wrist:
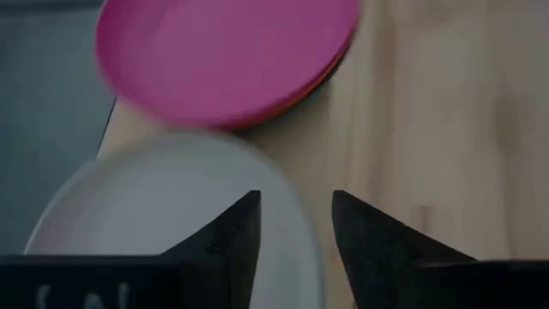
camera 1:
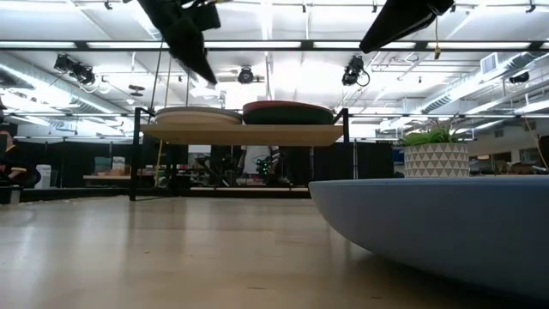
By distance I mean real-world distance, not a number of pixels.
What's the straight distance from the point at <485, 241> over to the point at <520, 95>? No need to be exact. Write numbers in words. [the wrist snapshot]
seventeen centimetres
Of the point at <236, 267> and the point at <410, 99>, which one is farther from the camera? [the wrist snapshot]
the point at <410, 99>
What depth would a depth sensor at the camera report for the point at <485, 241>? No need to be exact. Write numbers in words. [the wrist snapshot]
twenty-seven centimetres
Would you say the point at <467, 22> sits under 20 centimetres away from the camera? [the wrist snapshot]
no
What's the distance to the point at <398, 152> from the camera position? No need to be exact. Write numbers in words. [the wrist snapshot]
thirty-one centimetres
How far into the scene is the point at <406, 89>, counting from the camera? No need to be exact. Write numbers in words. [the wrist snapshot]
thirty-four centimetres
